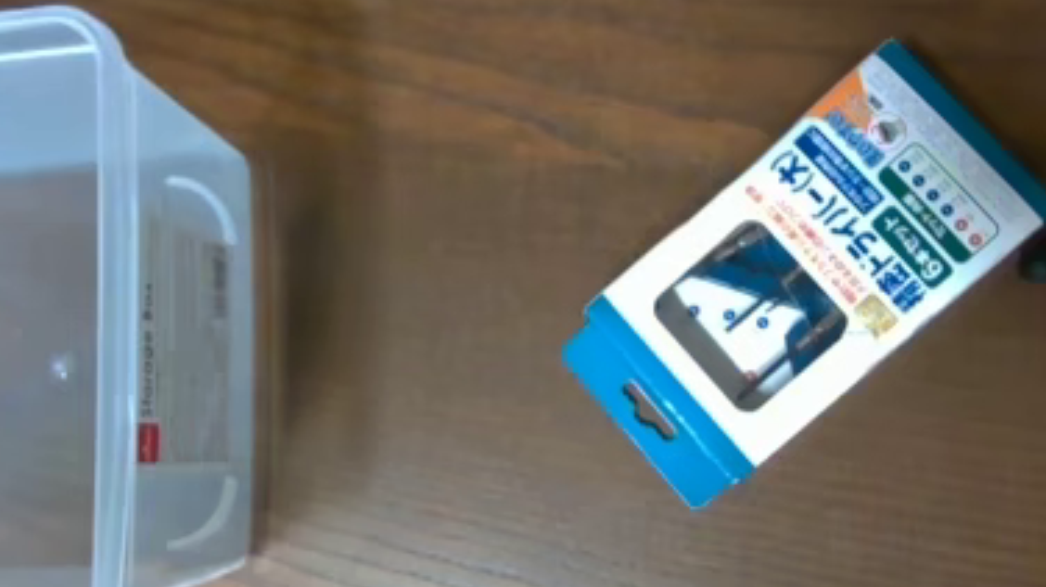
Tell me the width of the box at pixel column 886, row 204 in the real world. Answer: 7.3 cm
